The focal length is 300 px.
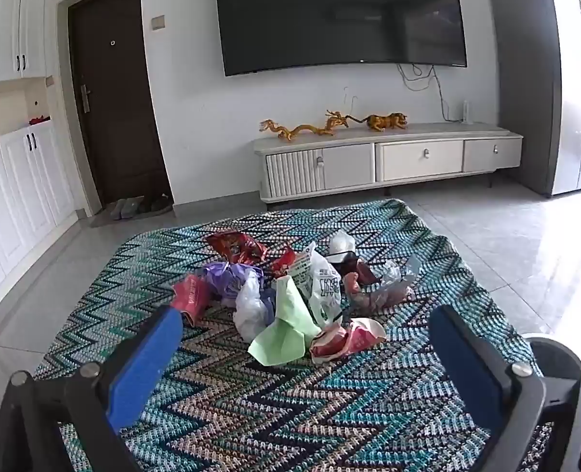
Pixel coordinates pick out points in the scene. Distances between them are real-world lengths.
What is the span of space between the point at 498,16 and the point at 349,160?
1728 mm

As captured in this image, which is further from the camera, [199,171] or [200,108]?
[199,171]

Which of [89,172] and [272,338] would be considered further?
[89,172]

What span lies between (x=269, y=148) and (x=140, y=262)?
3.711 ft

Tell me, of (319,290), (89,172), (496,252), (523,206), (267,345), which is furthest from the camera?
(89,172)

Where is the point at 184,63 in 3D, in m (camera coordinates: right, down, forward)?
(-0.633, -0.990, 1.437)

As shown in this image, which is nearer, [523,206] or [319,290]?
[319,290]

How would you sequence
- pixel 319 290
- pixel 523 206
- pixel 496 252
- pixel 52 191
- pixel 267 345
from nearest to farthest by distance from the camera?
pixel 267 345, pixel 319 290, pixel 496 252, pixel 523 206, pixel 52 191

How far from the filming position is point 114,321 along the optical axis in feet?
1.144

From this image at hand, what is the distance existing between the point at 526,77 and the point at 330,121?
1.477 metres

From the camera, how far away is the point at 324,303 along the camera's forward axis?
0.308 meters

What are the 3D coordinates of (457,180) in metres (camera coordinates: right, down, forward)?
(1.190, -0.382, 1.841)

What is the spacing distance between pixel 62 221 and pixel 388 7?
2.855 metres

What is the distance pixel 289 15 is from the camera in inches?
51.57

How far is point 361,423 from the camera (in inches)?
8.06

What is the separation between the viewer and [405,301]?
323mm

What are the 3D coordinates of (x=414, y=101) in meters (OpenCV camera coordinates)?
(0.802, -0.871, 1.669)

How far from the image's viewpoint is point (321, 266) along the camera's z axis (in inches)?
12.60

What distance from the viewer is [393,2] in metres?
1.291

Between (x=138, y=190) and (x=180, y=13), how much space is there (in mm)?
1545

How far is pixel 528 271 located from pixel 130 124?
9.206ft

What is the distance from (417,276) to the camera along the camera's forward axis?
35.5cm

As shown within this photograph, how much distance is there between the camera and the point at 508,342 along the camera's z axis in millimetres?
230
